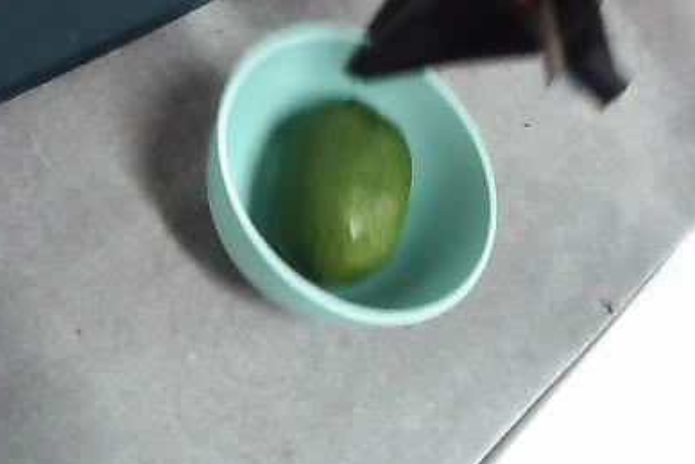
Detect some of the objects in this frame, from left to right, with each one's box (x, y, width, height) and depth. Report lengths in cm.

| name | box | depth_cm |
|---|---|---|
| mint green bowl | [208, 25, 288, 301] | 34.5 |
| green avocado | [276, 100, 136, 187] | 32.0 |

